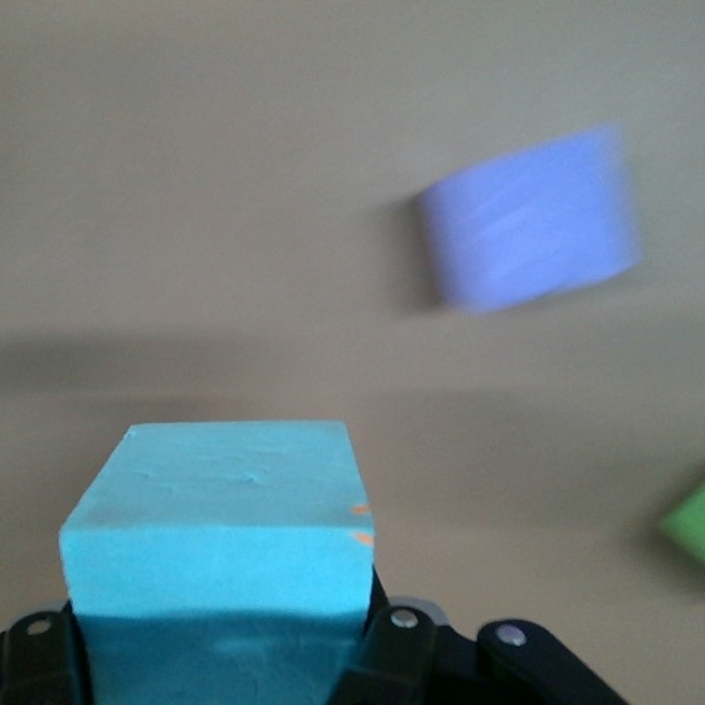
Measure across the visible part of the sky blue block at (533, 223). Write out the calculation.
True size ~ 5.9 cm
Edges: (514, 153), (552, 293)
Size in the image = sqrt((552 - 514)**2 + (293 - 153)**2) = 145 px
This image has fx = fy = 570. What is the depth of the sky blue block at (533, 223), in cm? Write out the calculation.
Distance = focal length * true size / size in the image = 570 * 5.9 / 145 = 23.2 cm
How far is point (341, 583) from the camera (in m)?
0.115
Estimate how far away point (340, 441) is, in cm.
15.1
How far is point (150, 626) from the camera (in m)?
0.119
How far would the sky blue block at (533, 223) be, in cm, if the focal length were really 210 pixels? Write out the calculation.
Distance = focal length * true size / size in the image = 210 * 5.9 / 145 = 8.5 cm
